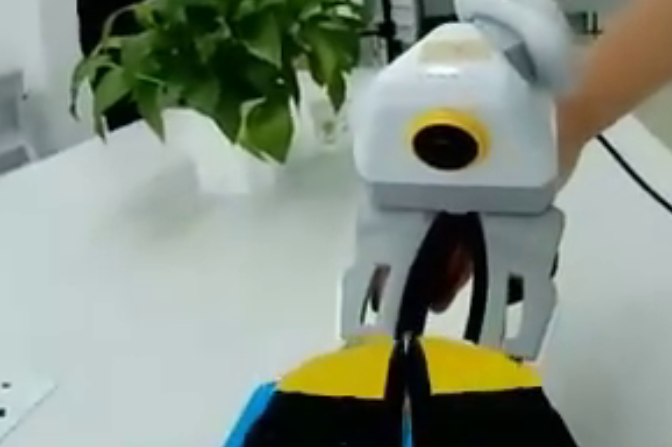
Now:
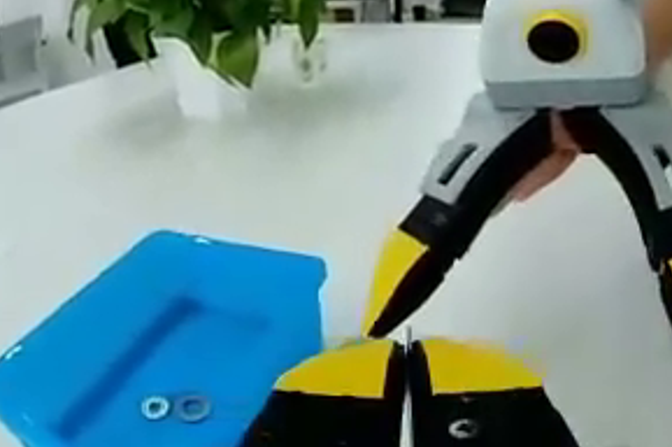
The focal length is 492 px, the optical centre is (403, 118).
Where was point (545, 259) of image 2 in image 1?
[656, 335]
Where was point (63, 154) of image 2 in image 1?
[78, 245]
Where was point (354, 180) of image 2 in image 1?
hidden
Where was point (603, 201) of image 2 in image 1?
out of view
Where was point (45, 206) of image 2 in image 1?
[74, 317]
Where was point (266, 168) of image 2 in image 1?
[323, 257]
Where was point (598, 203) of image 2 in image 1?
out of view
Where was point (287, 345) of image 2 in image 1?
out of view
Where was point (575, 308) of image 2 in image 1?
out of view
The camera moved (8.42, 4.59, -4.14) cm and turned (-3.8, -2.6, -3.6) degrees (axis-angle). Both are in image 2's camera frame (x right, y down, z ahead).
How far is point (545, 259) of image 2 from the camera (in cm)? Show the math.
Match in image 1: (656, 335)
Lens distortion: too large to triangulate
Depth by eye ≈ 34.3 cm
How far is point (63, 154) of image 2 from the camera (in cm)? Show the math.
Match in image 1: (78, 245)
Lens distortion: too large to triangulate
Depth by eye ≈ 54.6 cm
